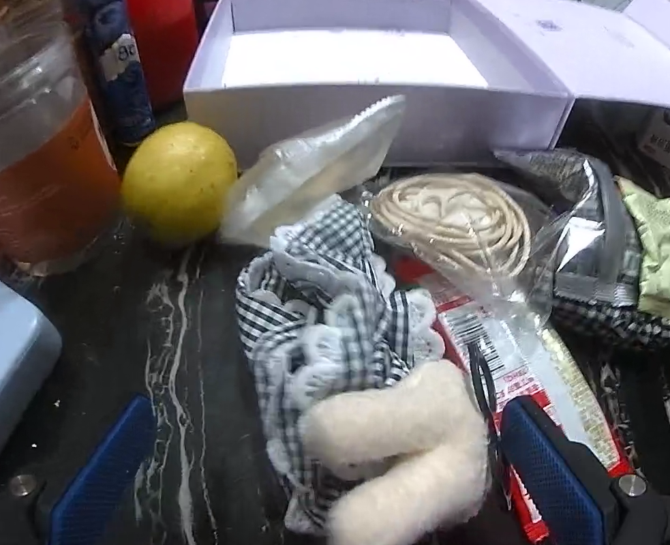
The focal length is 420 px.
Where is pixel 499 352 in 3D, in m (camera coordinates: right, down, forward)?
(0.069, 0.034, 0.164)

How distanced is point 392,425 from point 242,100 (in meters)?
0.169

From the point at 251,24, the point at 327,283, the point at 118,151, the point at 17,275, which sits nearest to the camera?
the point at 327,283

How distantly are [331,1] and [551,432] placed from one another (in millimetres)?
391

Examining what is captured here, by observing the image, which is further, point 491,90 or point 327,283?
point 491,90

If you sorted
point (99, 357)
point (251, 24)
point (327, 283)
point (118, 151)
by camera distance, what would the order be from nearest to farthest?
1. point (327, 283)
2. point (99, 357)
3. point (118, 151)
4. point (251, 24)

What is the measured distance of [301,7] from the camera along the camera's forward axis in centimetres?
34.0

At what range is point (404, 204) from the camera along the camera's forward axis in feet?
0.633

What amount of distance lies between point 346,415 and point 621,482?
64 mm

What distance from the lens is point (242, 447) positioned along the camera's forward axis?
14.8 centimetres

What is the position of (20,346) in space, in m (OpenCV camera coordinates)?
(-0.130, 0.031, 0.135)

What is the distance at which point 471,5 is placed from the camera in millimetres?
305

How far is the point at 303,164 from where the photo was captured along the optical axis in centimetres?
17.4

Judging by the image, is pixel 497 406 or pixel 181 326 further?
pixel 181 326

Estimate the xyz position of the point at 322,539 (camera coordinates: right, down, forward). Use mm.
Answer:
(-4, 96, 129)

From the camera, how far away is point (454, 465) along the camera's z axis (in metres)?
0.095

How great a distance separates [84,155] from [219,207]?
71 millimetres

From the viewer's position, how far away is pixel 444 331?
17.1cm

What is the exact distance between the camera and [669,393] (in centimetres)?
16.0

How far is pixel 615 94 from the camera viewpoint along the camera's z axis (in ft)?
0.675

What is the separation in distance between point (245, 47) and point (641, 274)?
347 mm

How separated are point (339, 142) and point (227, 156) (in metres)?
0.053

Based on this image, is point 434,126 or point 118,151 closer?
point 434,126
